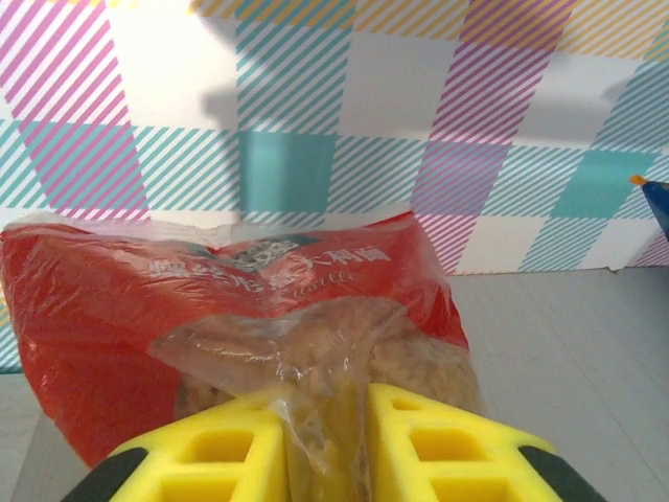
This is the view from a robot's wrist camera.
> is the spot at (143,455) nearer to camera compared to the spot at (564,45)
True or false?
true
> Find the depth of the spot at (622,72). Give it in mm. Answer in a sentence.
The image puts the spot at (622,72) at a depth of 364 mm.
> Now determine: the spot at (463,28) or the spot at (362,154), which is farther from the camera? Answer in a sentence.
Comparing the spot at (463,28) with the spot at (362,154), the object at greater depth is the spot at (362,154).
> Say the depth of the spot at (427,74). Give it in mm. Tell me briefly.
The camera depth at the spot at (427,74) is 342 mm.
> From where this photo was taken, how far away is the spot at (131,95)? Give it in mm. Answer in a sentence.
The camera sees the spot at (131,95) at a depth of 323 mm.
